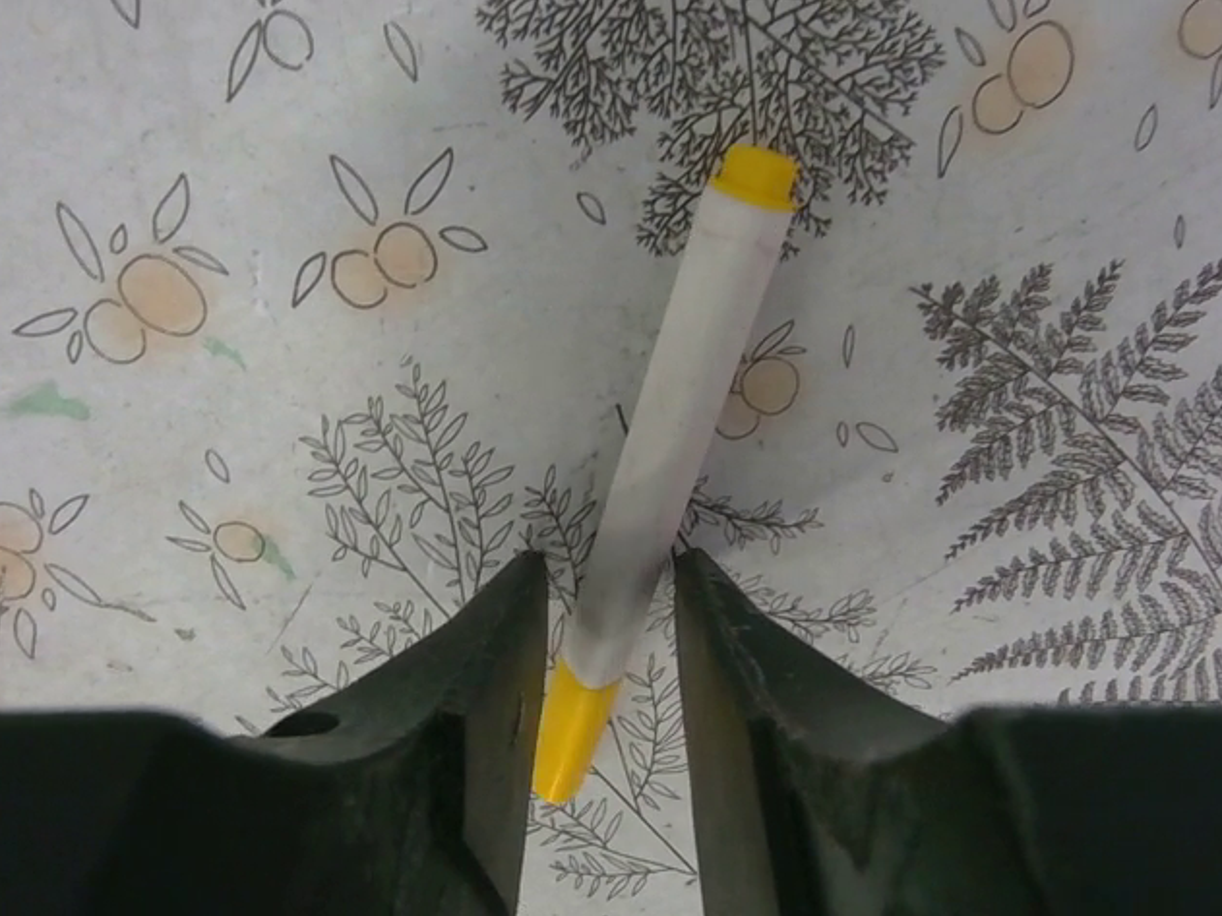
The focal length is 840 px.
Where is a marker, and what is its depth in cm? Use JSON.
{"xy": [746, 210], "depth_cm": 11.5}
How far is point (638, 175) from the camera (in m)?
0.122
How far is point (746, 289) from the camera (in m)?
0.121
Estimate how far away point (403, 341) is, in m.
0.130
